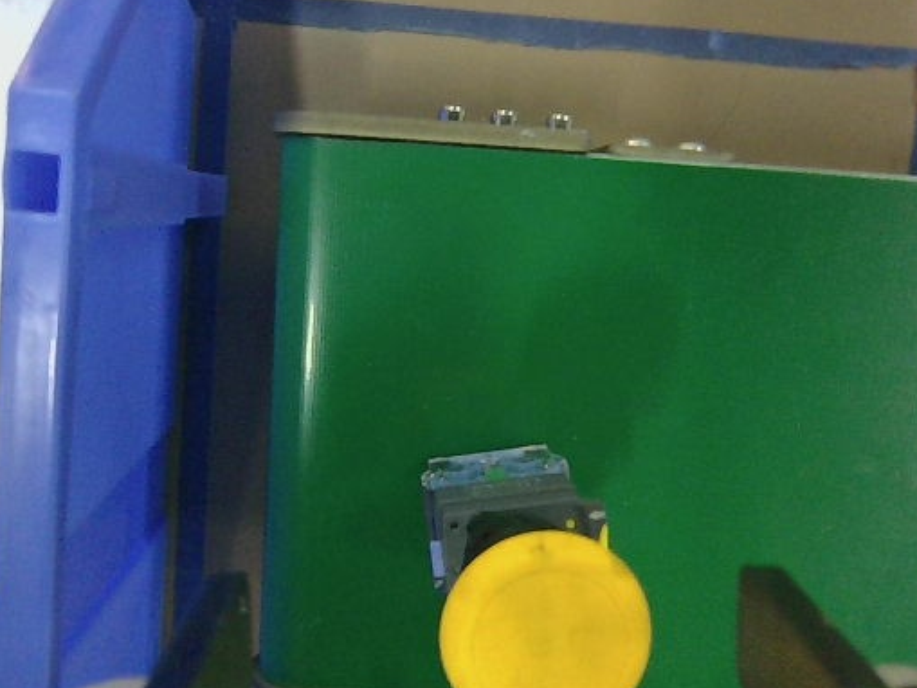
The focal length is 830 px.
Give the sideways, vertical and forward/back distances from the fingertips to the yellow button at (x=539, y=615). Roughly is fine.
1 cm right, then 0 cm down, then 0 cm back

